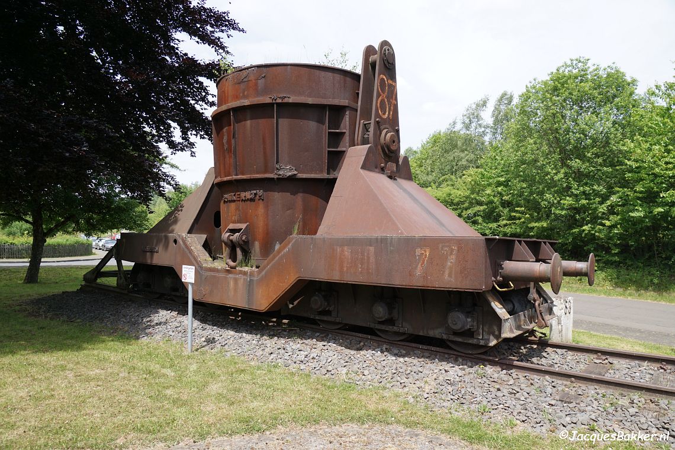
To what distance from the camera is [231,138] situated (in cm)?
787

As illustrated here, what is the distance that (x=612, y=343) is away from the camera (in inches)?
307

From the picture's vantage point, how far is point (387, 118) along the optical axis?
24.7 feet

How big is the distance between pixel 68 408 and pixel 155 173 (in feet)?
23.3

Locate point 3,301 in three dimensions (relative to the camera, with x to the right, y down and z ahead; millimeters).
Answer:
(-8208, 1868, 10930)

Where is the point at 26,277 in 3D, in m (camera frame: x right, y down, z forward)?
(-10.36, 1.74, 14.81)

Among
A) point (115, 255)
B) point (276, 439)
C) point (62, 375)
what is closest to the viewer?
point (276, 439)

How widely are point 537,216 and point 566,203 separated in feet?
8.32

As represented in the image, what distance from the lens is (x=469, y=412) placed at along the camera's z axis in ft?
14.7

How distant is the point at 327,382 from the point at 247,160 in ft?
13.3

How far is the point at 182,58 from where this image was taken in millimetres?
12242

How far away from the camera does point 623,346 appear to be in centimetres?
758

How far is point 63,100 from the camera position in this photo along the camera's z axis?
973cm

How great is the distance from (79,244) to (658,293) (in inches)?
1544

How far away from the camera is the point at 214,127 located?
28.0 feet

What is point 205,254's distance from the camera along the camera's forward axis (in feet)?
26.7

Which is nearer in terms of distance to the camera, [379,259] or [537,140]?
[379,259]

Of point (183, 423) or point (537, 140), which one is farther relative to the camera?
point (537, 140)

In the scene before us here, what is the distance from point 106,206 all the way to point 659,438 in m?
15.4

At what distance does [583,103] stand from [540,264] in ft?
62.8

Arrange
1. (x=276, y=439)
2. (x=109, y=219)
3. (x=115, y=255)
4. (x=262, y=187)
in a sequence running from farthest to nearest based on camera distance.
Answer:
1. (x=109, y=219)
2. (x=115, y=255)
3. (x=262, y=187)
4. (x=276, y=439)

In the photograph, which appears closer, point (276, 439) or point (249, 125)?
point (276, 439)

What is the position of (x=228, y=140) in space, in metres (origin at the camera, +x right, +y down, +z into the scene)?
(-1.95, -1.52, 7.99)
